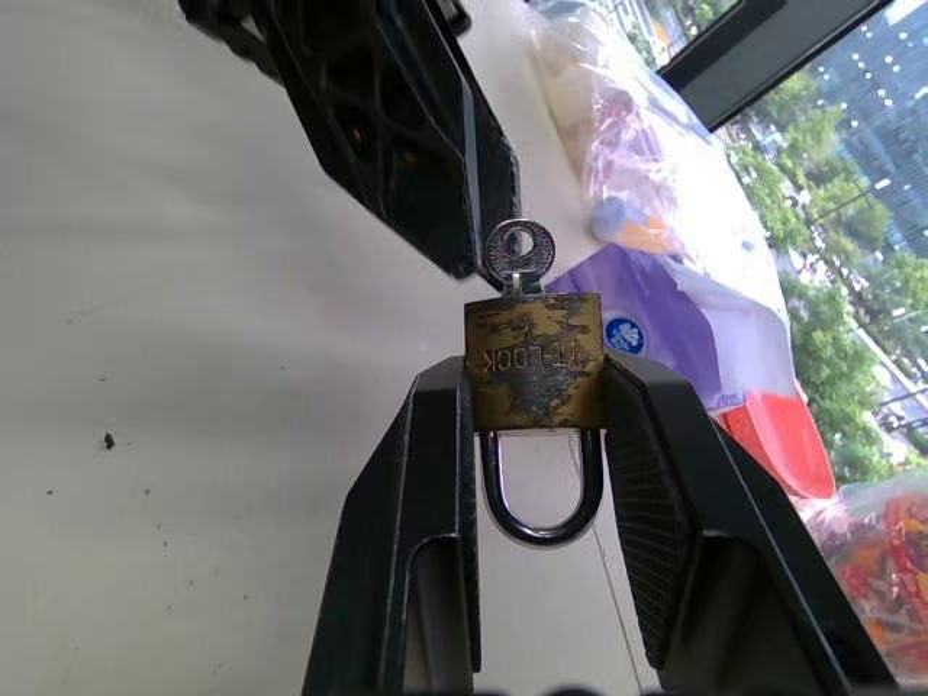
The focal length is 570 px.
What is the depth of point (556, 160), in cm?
45.8
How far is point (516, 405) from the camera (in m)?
0.093
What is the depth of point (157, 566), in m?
0.164
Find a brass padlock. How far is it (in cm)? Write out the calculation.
Pixel: (532, 344)
Edge pixels: (535, 224), (535, 544)
Size in pixels = 544 - 224 = 320 px
Real size: about 5.7 cm
Depth = focal length * real size / size in pixels = 570 * 5.7 / 320 = 10.2 cm
